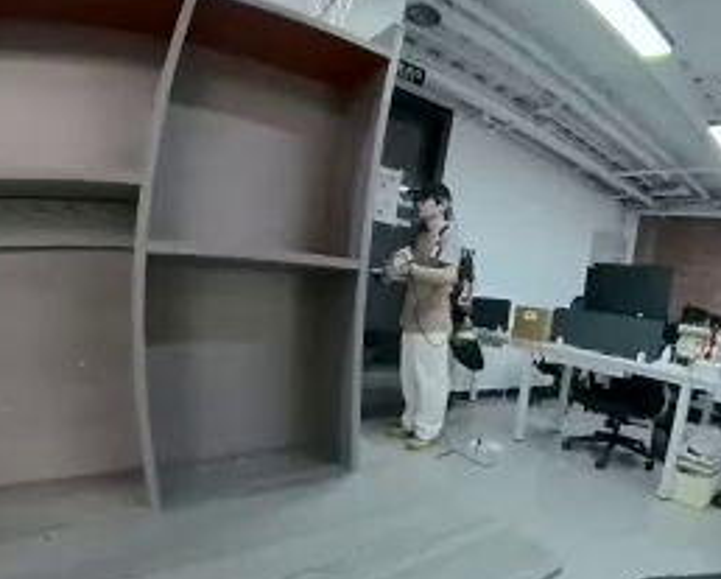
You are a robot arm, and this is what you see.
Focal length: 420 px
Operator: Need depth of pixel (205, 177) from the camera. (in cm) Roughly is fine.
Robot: 61 centimetres
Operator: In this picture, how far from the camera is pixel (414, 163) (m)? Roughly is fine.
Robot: 3.86 metres
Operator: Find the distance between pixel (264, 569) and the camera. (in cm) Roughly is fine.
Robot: 34 centimetres
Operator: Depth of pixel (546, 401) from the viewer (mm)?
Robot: 3989 millimetres
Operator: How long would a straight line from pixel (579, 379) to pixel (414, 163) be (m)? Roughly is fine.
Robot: 2.33 metres
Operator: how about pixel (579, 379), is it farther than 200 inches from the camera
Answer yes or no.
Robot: no
